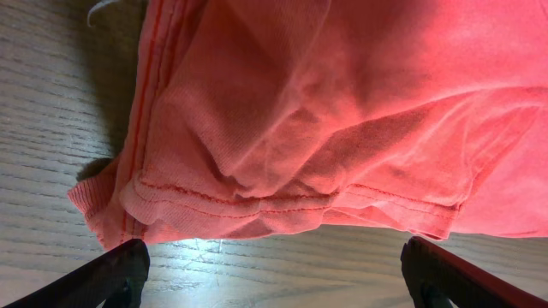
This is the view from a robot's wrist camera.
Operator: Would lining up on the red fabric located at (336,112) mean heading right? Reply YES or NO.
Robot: YES
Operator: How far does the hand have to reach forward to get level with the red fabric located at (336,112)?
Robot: 0.046 m
